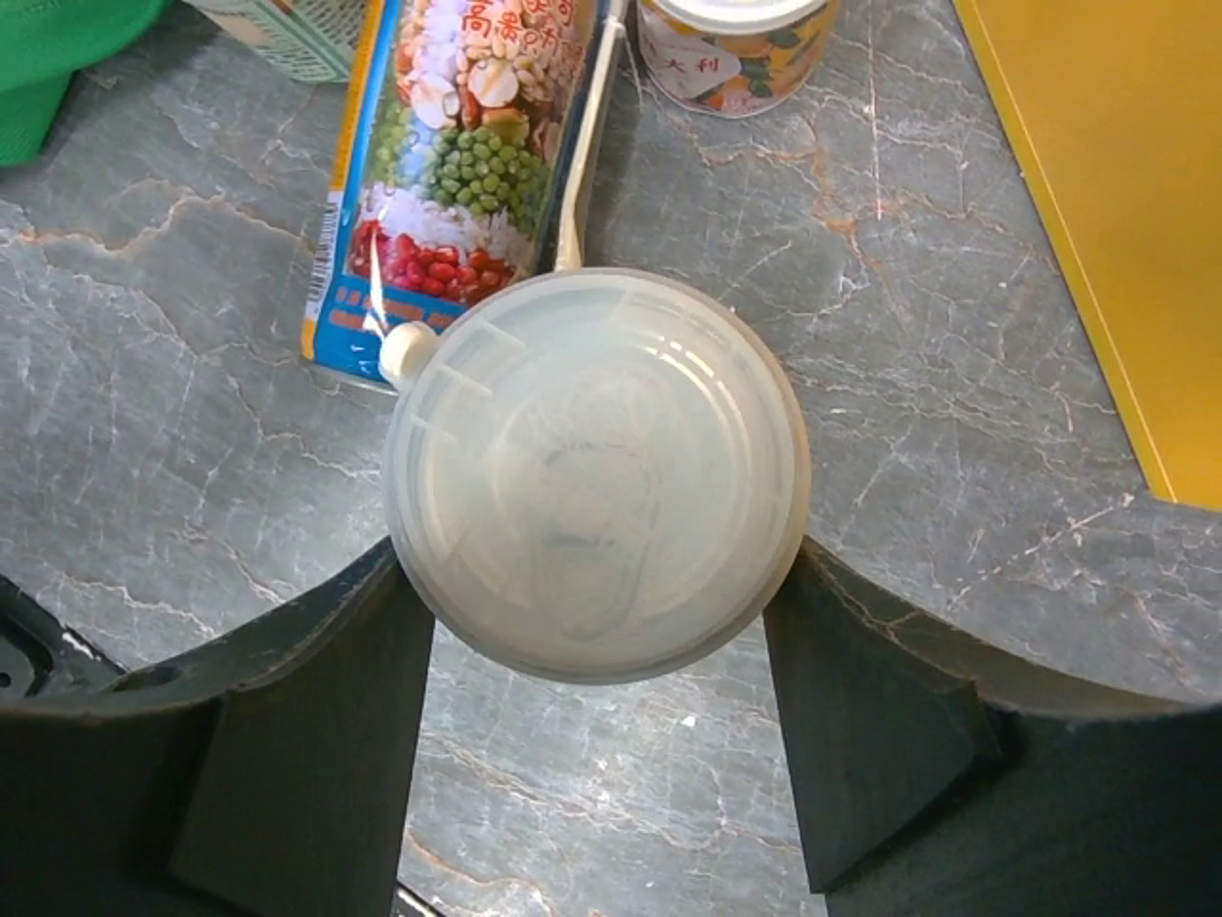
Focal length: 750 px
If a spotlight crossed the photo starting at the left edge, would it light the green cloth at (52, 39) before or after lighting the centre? before
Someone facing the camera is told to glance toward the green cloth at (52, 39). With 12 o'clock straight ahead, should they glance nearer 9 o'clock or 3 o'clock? 3 o'clock
